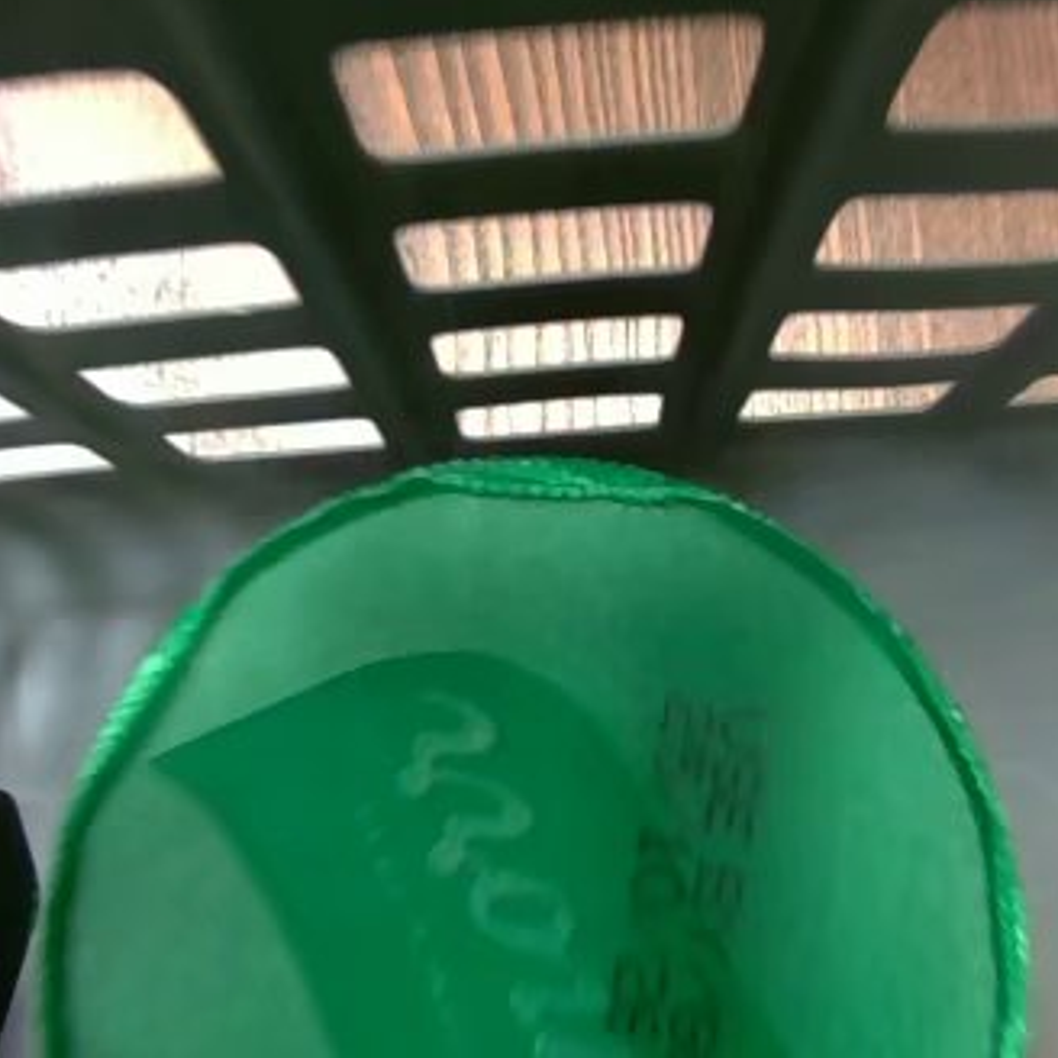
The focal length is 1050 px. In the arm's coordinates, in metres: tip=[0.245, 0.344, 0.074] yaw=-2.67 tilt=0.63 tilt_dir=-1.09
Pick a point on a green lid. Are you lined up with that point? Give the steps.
Green lid: at (537, 795)
Spot straight below the gripper: (552, 849)
Error right in the picture: about 0.000 m
Error up in the picture: about 0.008 m
Picture right, in the arm's axes = (cos(yaw), sin(yaw)) = (cos(-2.67), sin(-2.67)) = (-0.891, -0.454)
Picture up, in the arm's axes = (-sin(yaw), cos(yaw)) = (0.454, -0.891)
Move = error right * picture right + error up * picture up = 0.000 * (-0.891, -0.454) + 0.008 * (0.454, -0.891) = (0.004, -0.007) m
New position = tip + move = (0.245, 0.344) + (0.004, -0.007) = (0.249, 0.337) m
Distance to move = sqrt(0.004^2 + (-0.007)^2) = 0.008 m
Lined up (within 0.02 m)? 0.008 < 0.02, so yes
